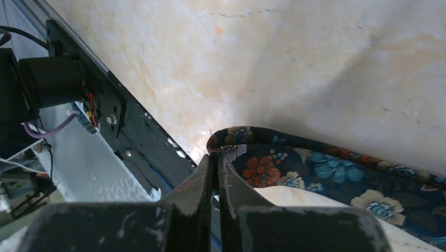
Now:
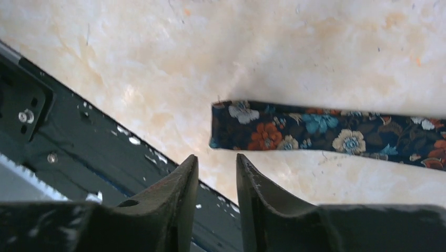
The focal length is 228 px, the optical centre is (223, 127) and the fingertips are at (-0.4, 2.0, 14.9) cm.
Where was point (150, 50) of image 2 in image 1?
[187, 71]
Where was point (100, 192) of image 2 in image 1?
[159, 188]
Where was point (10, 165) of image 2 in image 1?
[111, 150]
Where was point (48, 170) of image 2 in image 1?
[129, 161]
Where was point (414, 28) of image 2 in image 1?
out of view
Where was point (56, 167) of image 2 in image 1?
[132, 160]
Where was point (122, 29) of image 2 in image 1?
[165, 48]
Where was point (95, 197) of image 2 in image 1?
[156, 191]
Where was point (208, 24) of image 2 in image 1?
[239, 43]
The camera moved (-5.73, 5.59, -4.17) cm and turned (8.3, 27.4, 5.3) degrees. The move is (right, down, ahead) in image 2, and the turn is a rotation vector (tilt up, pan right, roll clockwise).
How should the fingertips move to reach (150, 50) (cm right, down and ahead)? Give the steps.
Match in image 1: (187, 71)
Lens distortion: small
With the camera's turn undone = (187, 71) rotated by (-8.3, -27.4, -5.3) degrees = (53, 107)
Disparity in x = 53 − 150 = -97 px
Pixels from centre = 53 − 223 = -170 px
Depth = (focal length × move right − pixels from centre × move ahead) / disparity = (228 × (-5.73) − (-170) × (-4.17)) / (-97) = (-1306.44 − 708.9) / (-97) = -2015.34 / (-97) = 20.8 cm
Right of the camera = (x − centre x) × depth / focal length = (150 − 223) × 20.8 / 228 = -6.7 cm
Down from the camera = (y − centre y) × depth / focal length = (50 − 127) × 20.8 / 228 = -7.0 cm
From the fingertips = (right, down, depth) − fingertips = (-6.7, -7.0, 20.8) − (-0.4, 2.0, 14.9) = (-6.3, -9.0, 5.9) cm
Between the fingers? no
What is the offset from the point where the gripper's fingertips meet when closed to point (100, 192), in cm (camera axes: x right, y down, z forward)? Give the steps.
Match in image 1: (159, 188)
Lens distortion: small
With the camera's turn undone = (159, 188) rotated by (-8.3, -27.4, -5.3) degrees = (11, 267)
Disparity in x = 11 − 100 = -89 px
Pixels from centre = 11 − 223 = -212 px
Depth = (focal length × move right − pixels from centre × move ahead) / disparity = (228 × (-5.73) − (-212) × (-4.17)) / (-89) = (-1306.44 − 884.04) / (-89) = -2190.48 / (-89) = 24.6 cm
Right of the camera ≈ -13.4 cm
Down from the camera ≈ 7.1 cm
From the fingertips = (right, down, depth) − fingertips = (-13.4, 7.1, 24.6) − (-0.4, 2.0, 14.9) = (-13.0, 5.1, 9.7) cm
Between the fingers? no
